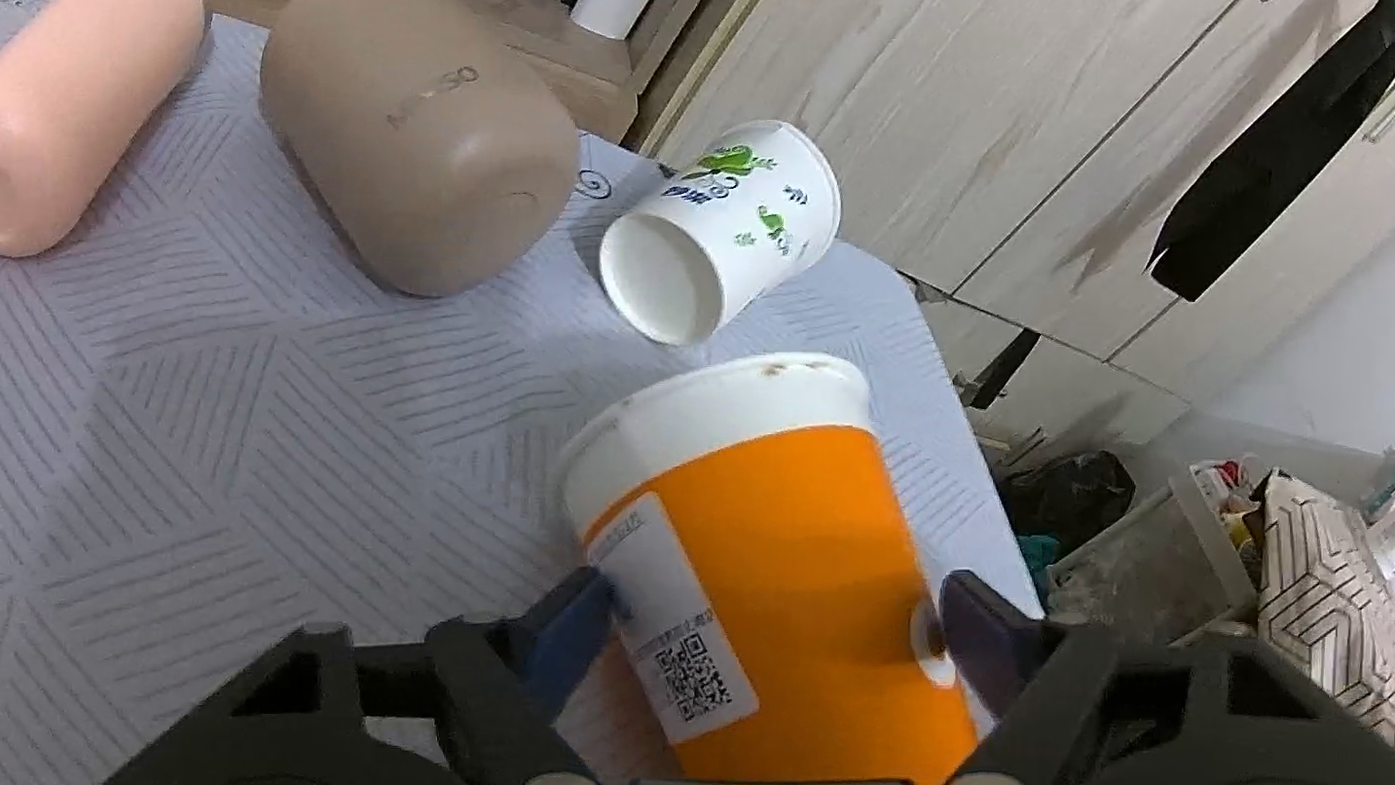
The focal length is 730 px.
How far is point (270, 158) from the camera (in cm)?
20.1
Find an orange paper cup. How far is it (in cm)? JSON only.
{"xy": [779, 550], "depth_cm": 13.1}
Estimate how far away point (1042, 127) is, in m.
0.630
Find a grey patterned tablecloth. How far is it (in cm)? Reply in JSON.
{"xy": [223, 414], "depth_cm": 14.9}
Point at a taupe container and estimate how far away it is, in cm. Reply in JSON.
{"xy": [419, 122], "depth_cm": 16.2}
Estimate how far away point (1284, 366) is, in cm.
108.8
